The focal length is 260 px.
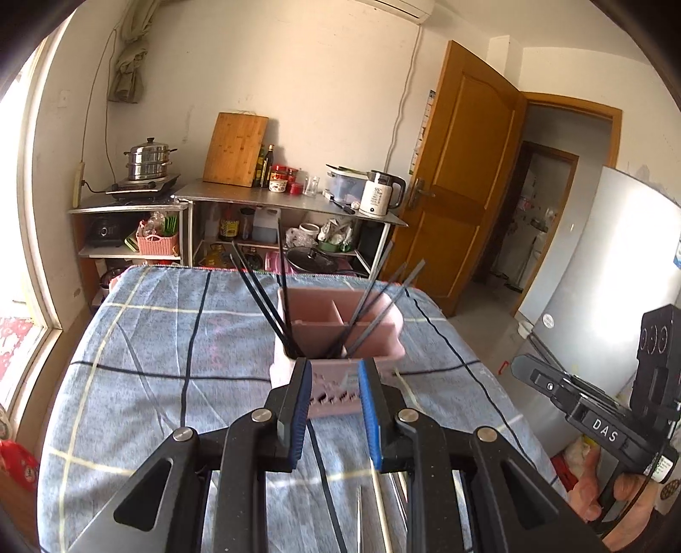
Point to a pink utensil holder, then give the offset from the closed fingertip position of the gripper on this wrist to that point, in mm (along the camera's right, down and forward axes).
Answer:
(340,323), offset (4, -4, 178)

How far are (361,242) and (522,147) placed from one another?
101.83 inches

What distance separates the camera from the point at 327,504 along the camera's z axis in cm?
21.9

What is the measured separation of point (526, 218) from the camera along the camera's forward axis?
9.321 ft

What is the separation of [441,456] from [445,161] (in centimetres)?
160.7

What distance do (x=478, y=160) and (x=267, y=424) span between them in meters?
1.800

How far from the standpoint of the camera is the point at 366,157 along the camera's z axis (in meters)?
1.523

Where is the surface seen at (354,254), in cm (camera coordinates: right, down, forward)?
(10.9, -28.0, 168.6)

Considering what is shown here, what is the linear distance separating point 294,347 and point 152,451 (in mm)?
218

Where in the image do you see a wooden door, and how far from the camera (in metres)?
[464,169], 1.342 metres

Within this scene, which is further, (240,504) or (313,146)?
(313,146)

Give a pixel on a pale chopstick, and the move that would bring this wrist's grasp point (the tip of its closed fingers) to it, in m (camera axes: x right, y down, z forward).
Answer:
[381,511], offset (0.050, 0.205, 0.088)

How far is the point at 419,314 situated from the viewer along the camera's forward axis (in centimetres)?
60.0

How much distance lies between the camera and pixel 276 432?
76 millimetres

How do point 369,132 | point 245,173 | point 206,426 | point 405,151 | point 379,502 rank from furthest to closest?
point 405,151, point 369,132, point 245,173, point 206,426, point 379,502

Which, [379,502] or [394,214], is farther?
[394,214]

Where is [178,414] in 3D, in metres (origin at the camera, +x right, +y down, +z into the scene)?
(-0.198, 0.145, 0.259)

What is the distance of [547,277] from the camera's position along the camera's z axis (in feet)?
6.791

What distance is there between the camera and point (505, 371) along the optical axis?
38.13 inches

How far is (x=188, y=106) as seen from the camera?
1.039 metres
